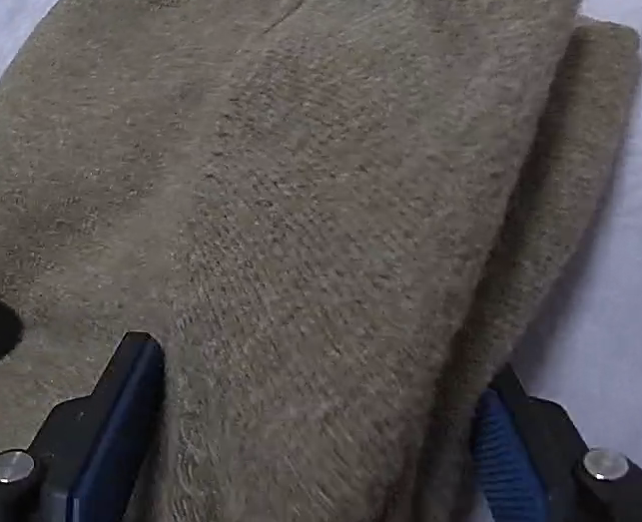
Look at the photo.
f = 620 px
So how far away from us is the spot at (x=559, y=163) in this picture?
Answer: around 0.124 m
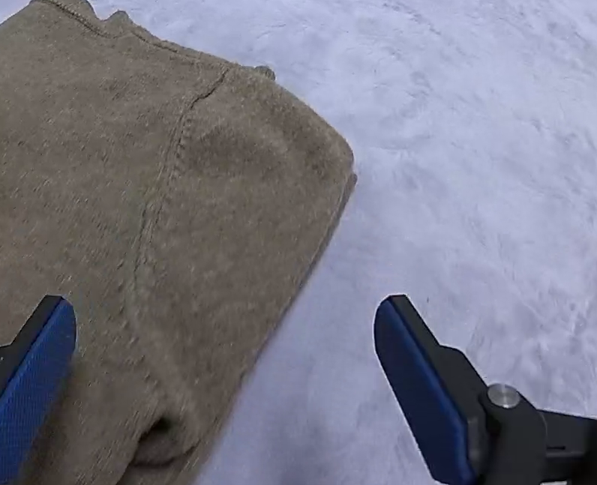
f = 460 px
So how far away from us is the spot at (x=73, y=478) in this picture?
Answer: around 0.110 m
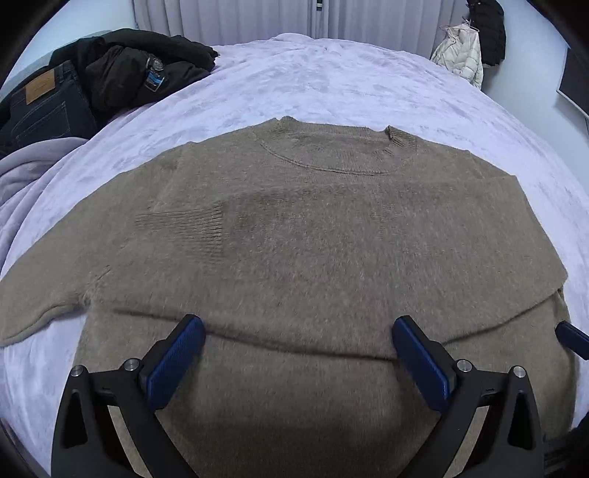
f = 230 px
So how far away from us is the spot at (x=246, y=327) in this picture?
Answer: around 0.107 m
